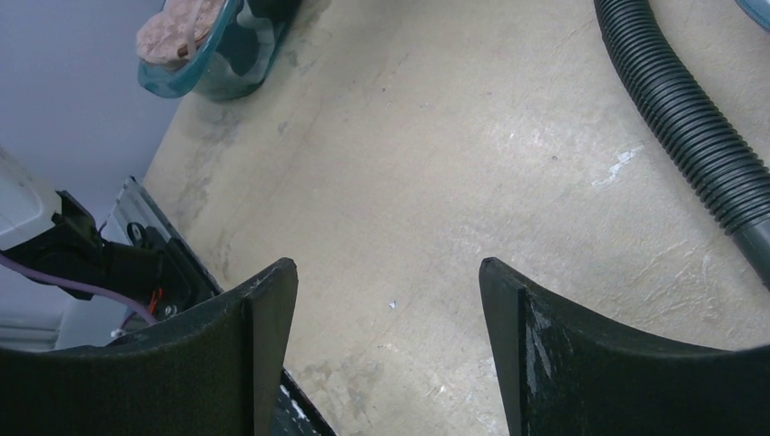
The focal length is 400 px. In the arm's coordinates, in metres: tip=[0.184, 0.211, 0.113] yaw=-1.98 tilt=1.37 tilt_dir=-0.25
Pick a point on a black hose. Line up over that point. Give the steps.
Black hose: at (720, 165)
Going straight down, the gripper lands at: (501, 308)
Error right in the image ≈ 0.111 m
Error up in the image ≈ 0.039 m
Image right, in the arm's axes = (cos(yaw), sin(yaw)) = (cos(-1.98), sin(-1.98)) = (-0.398, -0.917)
Image up, in the arm's axes = (-sin(yaw), cos(yaw)) = (0.917, -0.398)
Move = error right * image right + error up * image up = 0.111 * (-0.398, -0.917) + 0.039 * (0.917, -0.398) = (-0.008, -0.117) m
New position = tip + move = (0.184, 0.211) + (-0.008, -0.117) = (0.176, 0.094) m
Distance to move = sqrt((-0.008)^2 + (-0.117)^2) = 0.117 m
Lined up before moving (within 0.02 m)? 0.117 >= 0.02, so no
